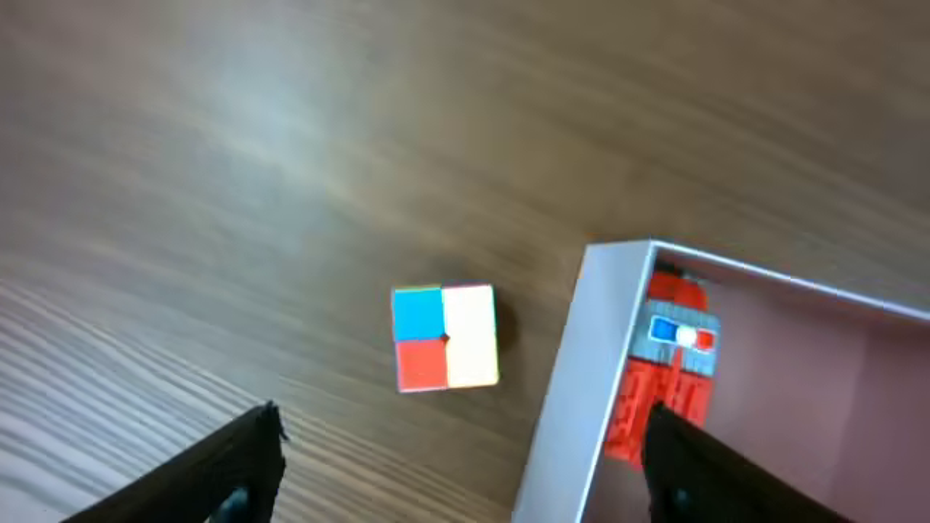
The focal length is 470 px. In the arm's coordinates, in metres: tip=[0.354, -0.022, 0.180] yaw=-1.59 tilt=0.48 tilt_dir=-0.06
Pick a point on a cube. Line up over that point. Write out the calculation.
Cube: pixel (443, 314)
Where the gripper would land: (457, 333)
Gap right in the image ≈ -0.007 m
Gap up in the image ≈ 0.010 m
Image right, in the arm's axes = (cos(yaw), sin(yaw)) = (cos(-1.59), sin(-1.59)) = (-0.019, -1.000)
Image up, in the arm's axes = (-sin(yaw), cos(yaw)) = (1.000, -0.019)
Move = gap right × image right + gap up × image up = -0.007 × (-0.019, -1.000) + 0.010 × (1.000, -0.019) = (0.010, 0.007) m
Goal = tip + move = (0.354, -0.022) + (0.010, 0.007) = (0.364, -0.015) m
Length of the move = √(0.010² + 0.007²) = 0.012 m
Lined up already (within 0.02 m)? 0.012 < 0.02, so yes
